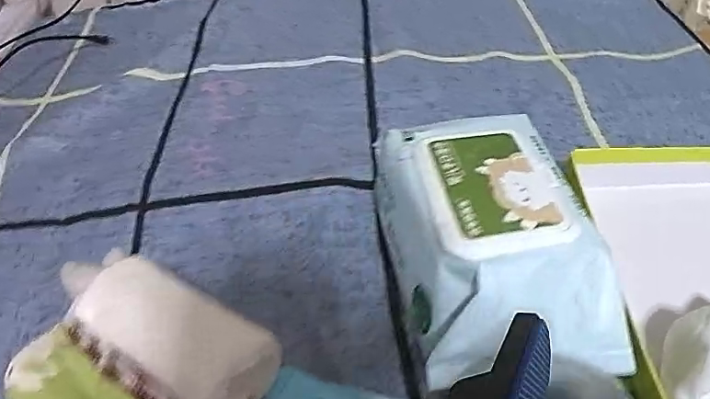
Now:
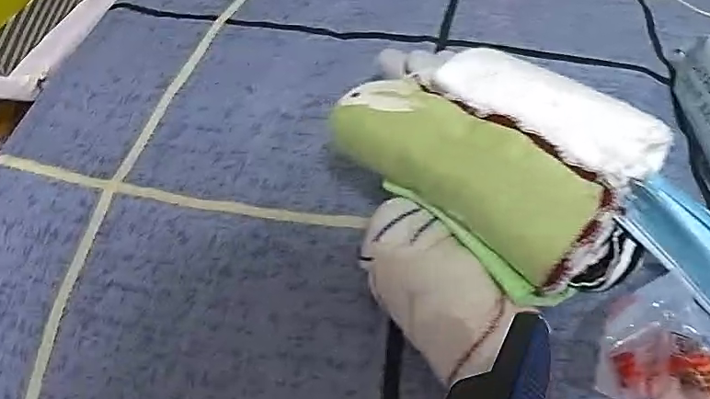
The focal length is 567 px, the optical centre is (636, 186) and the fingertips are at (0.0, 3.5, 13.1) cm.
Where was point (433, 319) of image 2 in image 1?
out of view
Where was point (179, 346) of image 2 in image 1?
out of view
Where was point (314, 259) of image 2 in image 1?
out of view
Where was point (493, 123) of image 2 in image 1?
[107, 380]
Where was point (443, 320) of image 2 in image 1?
out of view
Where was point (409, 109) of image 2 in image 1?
[42, 384]
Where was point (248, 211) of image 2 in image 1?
out of view
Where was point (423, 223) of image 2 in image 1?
out of view
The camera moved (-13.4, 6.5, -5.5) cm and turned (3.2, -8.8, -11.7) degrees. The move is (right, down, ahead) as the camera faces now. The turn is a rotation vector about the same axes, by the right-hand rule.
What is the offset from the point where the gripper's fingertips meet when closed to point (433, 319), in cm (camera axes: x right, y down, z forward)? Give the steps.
In image 1: out of view, so can't triangulate
Depth by eye ≈ 18.2 cm
Right of the camera ≈ -7.0 cm
Down from the camera ≈ 4.6 cm
From the fingertips = (right, down, depth) − fingertips = (-7.0, 4.6, 18.2) − (0.0, 3.5, 13.1) = (-7.0, 1.1, 5.1) cm
Between the fingers? no
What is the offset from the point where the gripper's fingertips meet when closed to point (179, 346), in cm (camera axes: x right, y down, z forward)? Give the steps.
In image 1: out of view, so can't triangulate
Depth by eye ≈ 16.2 cm
Right of the camera ≈ -18.0 cm
Down from the camera ≈ 6.3 cm
From the fingertips = (right, down, depth) − fingertips = (-18.0, 6.3, 16.2) − (0.0, 3.5, 13.1) = (-18.0, 2.8, 3.1) cm
Between the fingers? no
